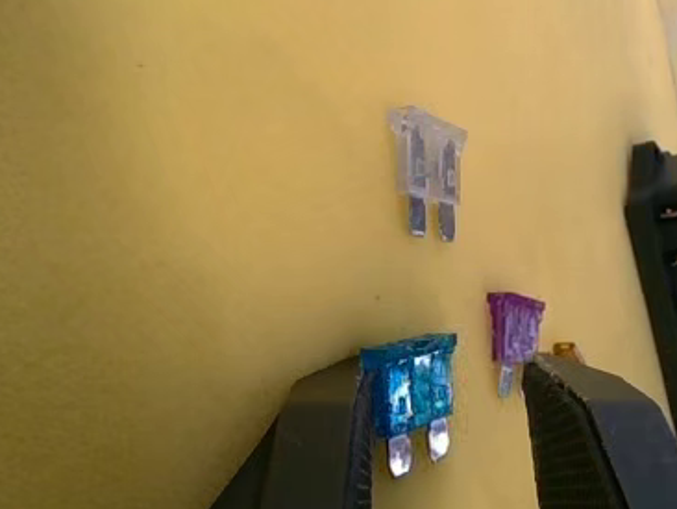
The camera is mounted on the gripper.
**Calculate the distance from the surface at x=270, y=437 to the surface at x=339, y=30. Report lengths in cm. Number only.**
6.1

**Which lies at the greater depth: the surface at x=518, y=367 or the surface at x=180, y=287?**
surface at x=518, y=367

**Tell me which of the surface at x=500, y=345 and the surface at x=339, y=30 is more distant from the lens.**
surface at x=500, y=345

